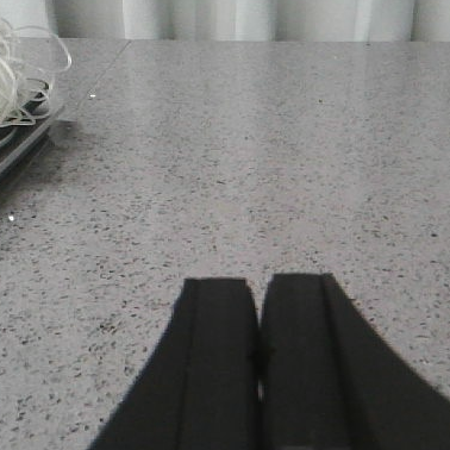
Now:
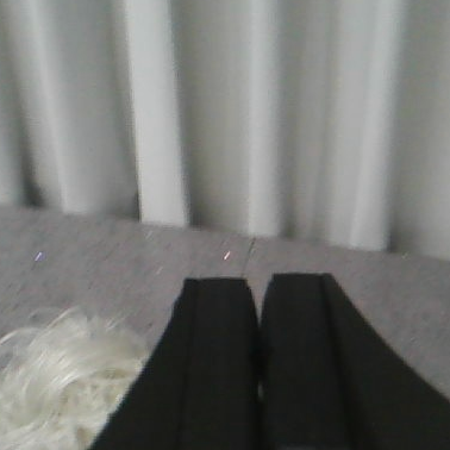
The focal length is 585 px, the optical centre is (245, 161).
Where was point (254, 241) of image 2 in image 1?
[132, 39]
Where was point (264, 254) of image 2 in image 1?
[144, 45]
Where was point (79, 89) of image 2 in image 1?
out of view
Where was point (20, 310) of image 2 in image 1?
out of view
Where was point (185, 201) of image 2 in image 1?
[49, 2]
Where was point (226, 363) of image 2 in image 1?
on the gripper
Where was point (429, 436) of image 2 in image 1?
on the gripper
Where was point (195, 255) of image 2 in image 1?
[65, 48]
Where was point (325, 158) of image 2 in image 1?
out of view
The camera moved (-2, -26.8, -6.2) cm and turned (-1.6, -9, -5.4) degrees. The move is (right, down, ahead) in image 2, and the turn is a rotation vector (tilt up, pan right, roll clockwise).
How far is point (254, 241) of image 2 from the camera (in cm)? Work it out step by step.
Match in image 1: (132, 39)
Lens distortion: small
Corrected for the turn = (132, 39) rotated by (1.6, 9, 5.4) degrees = (237, 18)
Shift in y = 18 - 241 = -223 px
Pixels from centre = 18 - 161 = -143 px
Depth = (focal length · move down - pixels from centre · move ahead) / shift = (585 · (-26.8) - (-143) · (-6.2)) / (-223) = (-15678 - 886.6) / (-223) = -16564.6 / (-223) = 74.3 cm
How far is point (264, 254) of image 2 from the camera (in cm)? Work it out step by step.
Match in image 1: (144, 45)
Lens distortion: small
Corrected for the turn = (144, 45) rotated by (1.6, 9, 5.4) degrees = (248, 25)
Shift in y = 25 - 254 = -229 px
Pixels from centre = 25 - 161 = -136 px
Depth = (focal length · move down - pixels from centre · move ahead) / shift = (585 · (-26.8) - (-136) · (-6.2)) / (-229) = (-15678 - 843.2) / (-229) = -16521.2 / (-229) = 72.1 cm
